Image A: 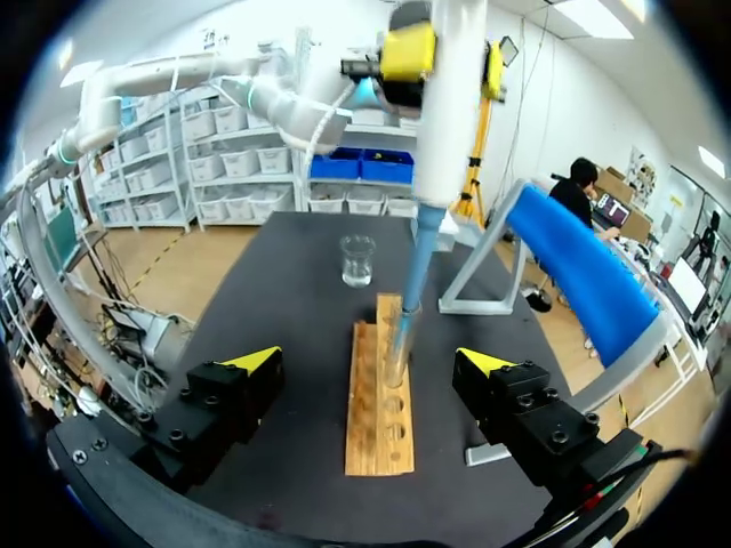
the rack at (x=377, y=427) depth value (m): 0.20
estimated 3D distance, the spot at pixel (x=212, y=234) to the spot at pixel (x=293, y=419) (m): 2.35
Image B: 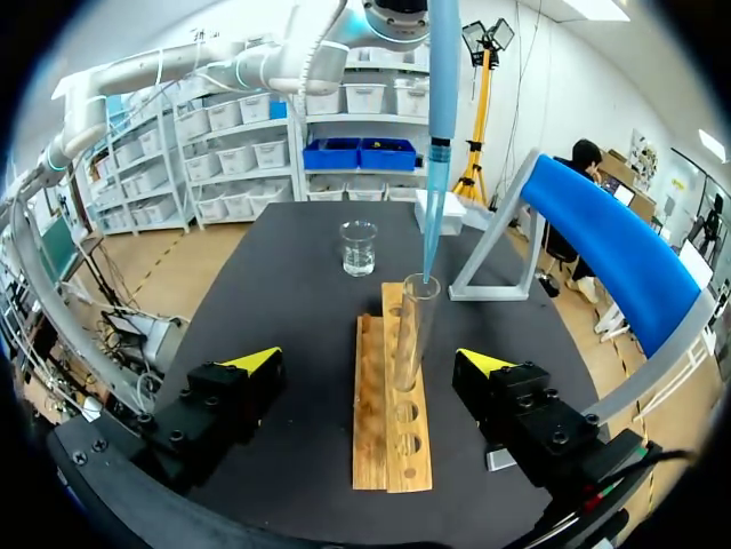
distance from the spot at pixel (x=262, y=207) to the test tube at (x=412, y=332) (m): 2.07
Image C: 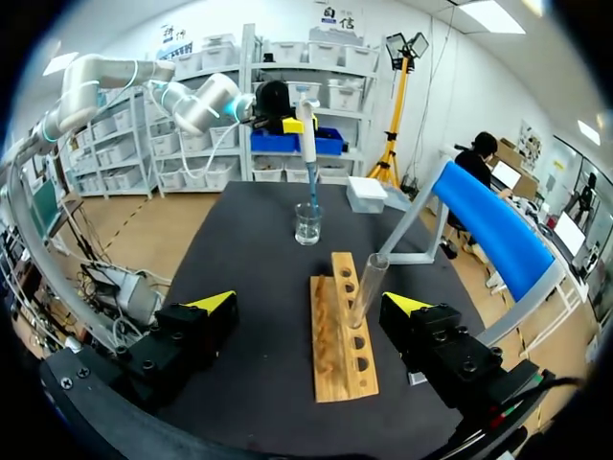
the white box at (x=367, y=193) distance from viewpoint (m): 0.59
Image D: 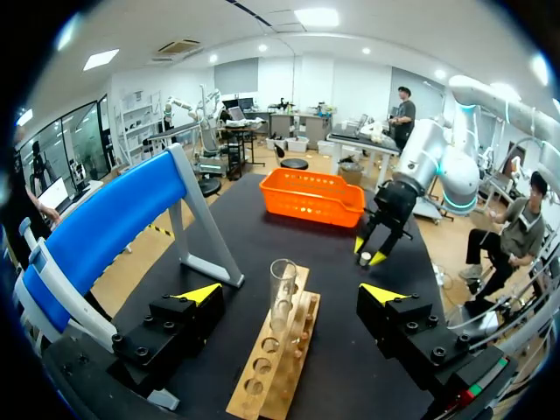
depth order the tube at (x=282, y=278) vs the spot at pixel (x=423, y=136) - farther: spot at pixel (x=423, y=136)
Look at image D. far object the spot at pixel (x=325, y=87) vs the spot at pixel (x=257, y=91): spot at pixel (x=257, y=91)
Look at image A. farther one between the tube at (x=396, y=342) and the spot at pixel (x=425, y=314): spot at pixel (x=425, y=314)
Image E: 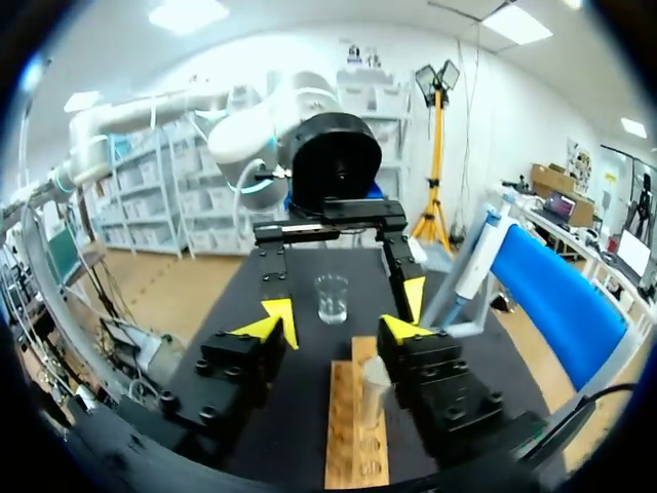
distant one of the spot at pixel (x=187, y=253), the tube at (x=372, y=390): spot at pixel (x=187, y=253)
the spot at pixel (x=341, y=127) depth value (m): 0.13
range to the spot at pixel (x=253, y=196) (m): 0.33
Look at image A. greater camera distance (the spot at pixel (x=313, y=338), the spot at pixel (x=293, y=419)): spot at pixel (x=313, y=338)
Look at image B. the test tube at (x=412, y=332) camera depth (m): 0.14
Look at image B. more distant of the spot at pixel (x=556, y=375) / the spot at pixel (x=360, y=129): spot at pixel (x=360, y=129)
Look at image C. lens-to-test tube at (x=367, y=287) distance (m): 0.18
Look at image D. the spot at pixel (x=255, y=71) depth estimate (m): 4.16
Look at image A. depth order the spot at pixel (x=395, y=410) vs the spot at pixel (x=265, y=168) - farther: spot at pixel (x=265, y=168)
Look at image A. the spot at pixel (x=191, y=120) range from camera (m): 1.33
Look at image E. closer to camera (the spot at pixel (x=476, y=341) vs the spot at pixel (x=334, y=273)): spot at pixel (x=476, y=341)
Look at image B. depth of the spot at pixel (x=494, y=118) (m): 1.80
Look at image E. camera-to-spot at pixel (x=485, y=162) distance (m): 2.04
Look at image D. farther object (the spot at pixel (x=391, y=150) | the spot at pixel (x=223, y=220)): spot at pixel (x=391, y=150)
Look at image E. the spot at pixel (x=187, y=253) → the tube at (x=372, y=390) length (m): 2.86
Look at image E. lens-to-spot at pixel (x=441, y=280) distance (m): 0.54
